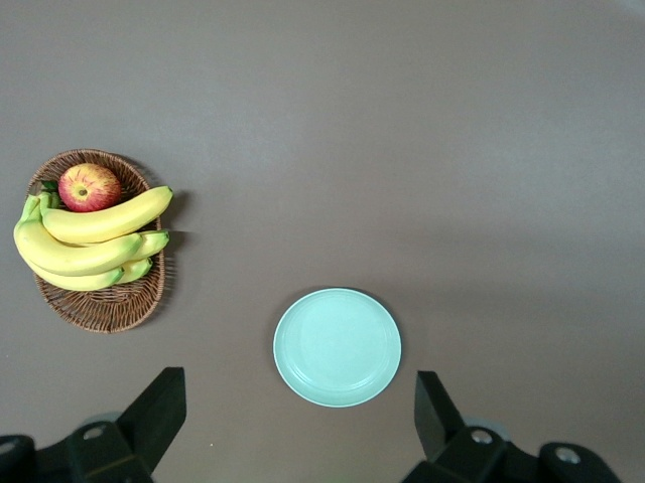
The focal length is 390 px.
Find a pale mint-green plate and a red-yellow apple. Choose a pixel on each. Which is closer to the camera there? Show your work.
Pale mint-green plate: at (337, 332), depth ≈ 62.5 cm
Red-yellow apple: at (90, 186), depth ≈ 53.6 cm
Comparison: 53.6 < 62.5
Closer: red-yellow apple
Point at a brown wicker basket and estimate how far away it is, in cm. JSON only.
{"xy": [102, 307], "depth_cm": 62.1}
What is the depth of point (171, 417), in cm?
13.7
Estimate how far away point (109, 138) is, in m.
0.587
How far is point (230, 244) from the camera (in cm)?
61.2
